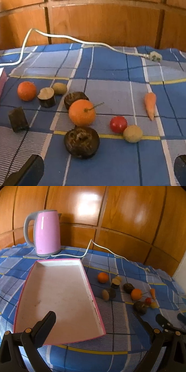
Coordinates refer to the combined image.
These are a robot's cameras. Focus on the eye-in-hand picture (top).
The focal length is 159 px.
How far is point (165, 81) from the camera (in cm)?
34.4
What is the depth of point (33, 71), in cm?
36.4
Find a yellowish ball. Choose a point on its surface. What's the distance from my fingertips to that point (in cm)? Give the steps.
Where the fingertips would meet: pixel (109, 152), depth ≈ 12.9 cm
Yellowish ball: pixel (133, 133), depth ≈ 21.5 cm
Forward = object depth − fingertip depth = 21.5 − 12.9 = 8.6 cm
Right of the fingertips ≈ 3.3 cm
Down from the fingertips ≈ -0.2 cm
Total distance = √(forward² + right² + down²) = √(8.6² + 3.3² + (-0.2)²) = 9.2 cm
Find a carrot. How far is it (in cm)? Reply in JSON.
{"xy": [150, 104], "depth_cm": 27.5}
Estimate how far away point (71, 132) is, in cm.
20.8
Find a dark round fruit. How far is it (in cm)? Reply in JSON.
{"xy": [82, 141], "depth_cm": 19.5}
